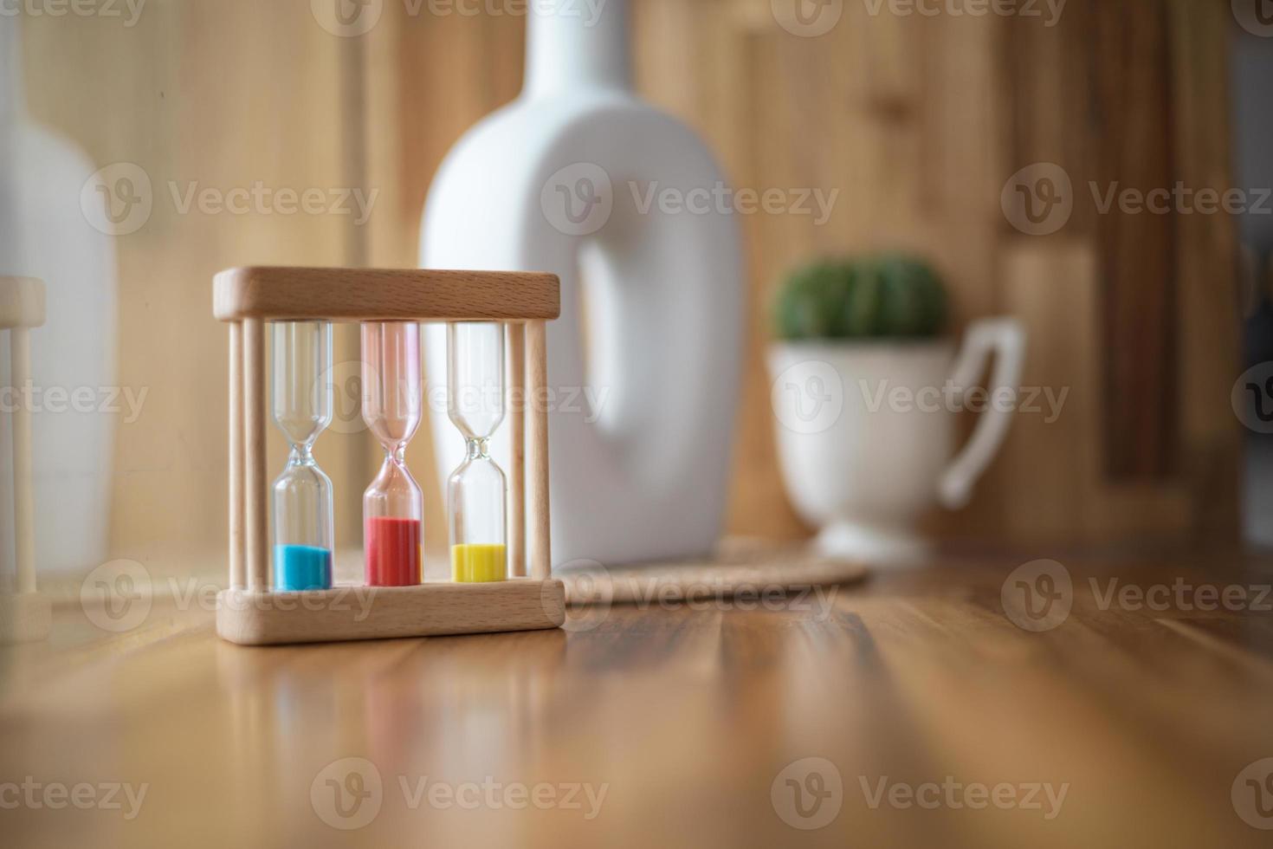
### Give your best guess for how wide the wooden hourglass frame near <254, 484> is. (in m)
Approx. 0.095m.

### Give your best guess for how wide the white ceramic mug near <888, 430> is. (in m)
Approx. 0.118m.

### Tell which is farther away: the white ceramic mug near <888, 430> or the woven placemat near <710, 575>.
The white ceramic mug.

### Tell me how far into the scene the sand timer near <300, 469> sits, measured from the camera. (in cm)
Approx. 49.9cm.

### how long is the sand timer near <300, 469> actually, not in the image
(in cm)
Approx. 7.0cm.

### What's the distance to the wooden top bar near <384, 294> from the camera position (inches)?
Approx. 19.4in.

